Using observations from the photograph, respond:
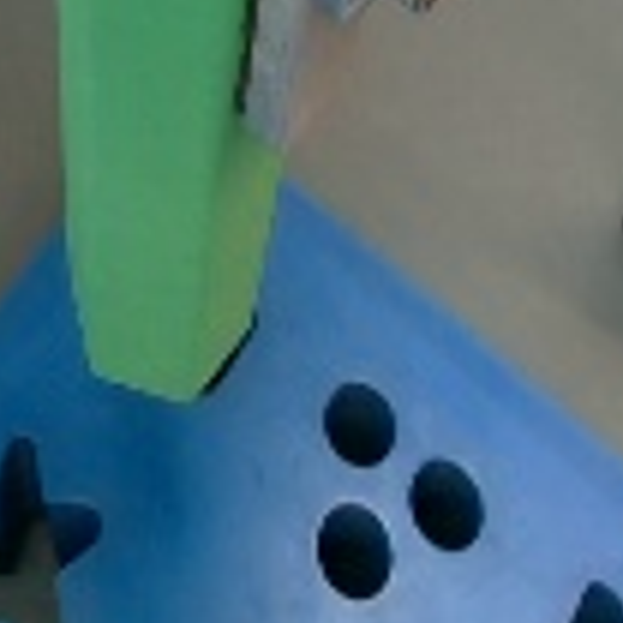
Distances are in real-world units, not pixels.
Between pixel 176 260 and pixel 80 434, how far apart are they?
0.101 metres

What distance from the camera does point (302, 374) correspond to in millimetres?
265

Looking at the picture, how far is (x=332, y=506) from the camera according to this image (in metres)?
0.252

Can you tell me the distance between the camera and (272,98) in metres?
0.131

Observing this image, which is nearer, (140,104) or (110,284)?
(140,104)

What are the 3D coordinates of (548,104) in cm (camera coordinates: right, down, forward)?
(8.9, -6.0, 37.9)

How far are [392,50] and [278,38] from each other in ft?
0.861

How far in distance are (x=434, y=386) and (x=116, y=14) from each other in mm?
161

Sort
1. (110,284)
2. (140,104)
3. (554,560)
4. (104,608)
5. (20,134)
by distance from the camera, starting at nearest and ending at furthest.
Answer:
(140,104), (110,284), (104,608), (554,560), (20,134)

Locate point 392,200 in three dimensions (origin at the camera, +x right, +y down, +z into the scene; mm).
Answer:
(28, -31, 353)

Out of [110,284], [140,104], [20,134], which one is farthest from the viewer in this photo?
[20,134]

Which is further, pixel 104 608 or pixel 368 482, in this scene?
pixel 368 482

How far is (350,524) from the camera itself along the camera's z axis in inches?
10.21

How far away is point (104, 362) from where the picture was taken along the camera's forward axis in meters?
0.190

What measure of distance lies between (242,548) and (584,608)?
8.8 centimetres

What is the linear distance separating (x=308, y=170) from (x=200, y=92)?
0.219 meters

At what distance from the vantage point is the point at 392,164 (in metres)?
0.359

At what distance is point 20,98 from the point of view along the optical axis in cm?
34.9

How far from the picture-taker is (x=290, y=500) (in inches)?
9.90

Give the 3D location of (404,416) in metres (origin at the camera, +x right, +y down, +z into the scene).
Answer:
(0.024, 0.020, 0.265)

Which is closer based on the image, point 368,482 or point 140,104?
point 140,104

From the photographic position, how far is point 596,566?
257 millimetres
